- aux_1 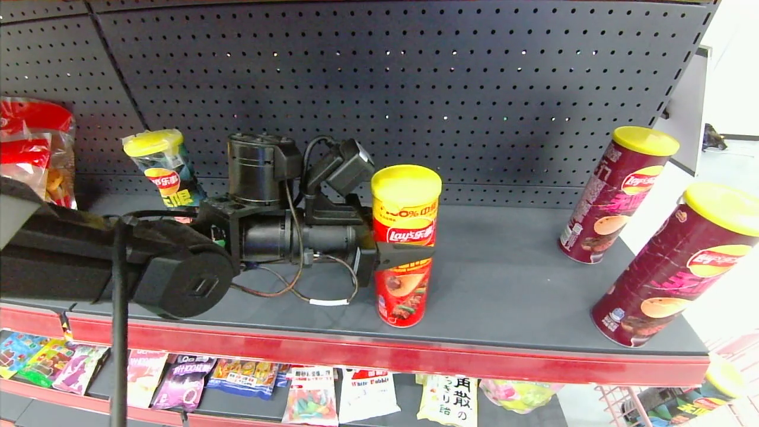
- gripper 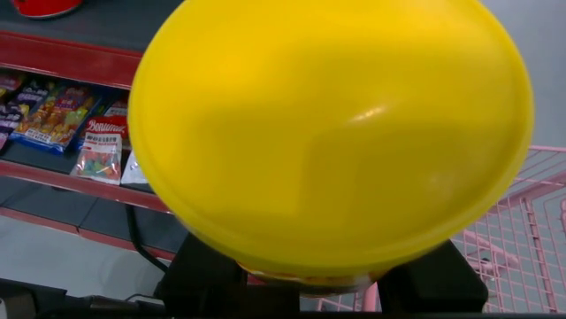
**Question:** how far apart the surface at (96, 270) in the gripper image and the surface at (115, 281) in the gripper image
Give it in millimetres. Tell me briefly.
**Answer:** Close to 85 millimeters.

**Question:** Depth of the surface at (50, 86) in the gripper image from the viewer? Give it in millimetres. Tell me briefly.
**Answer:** Looks like 799 millimeters.

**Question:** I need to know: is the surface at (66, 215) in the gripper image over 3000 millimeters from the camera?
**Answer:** no

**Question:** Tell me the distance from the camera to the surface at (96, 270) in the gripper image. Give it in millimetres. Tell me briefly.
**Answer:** About 1048 millimeters.

